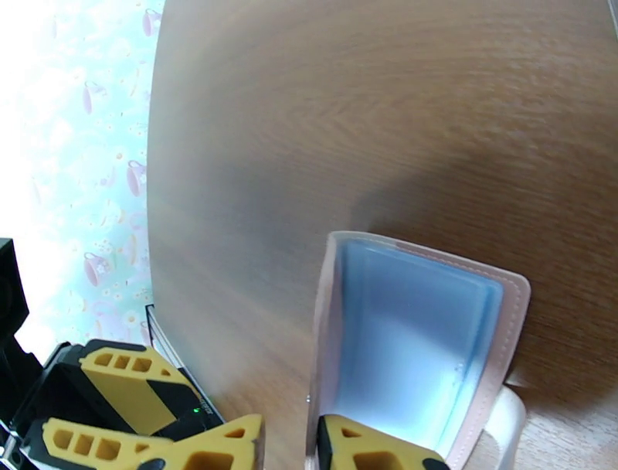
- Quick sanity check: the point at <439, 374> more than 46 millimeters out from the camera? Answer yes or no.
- yes
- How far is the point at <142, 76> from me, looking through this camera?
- approximately 469 millimeters
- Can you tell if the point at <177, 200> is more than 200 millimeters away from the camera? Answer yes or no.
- yes
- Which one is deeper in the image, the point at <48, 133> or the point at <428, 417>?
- the point at <48, 133>
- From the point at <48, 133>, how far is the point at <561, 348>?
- approximately 669 millimeters
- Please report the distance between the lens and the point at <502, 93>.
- approximately 83 millimeters
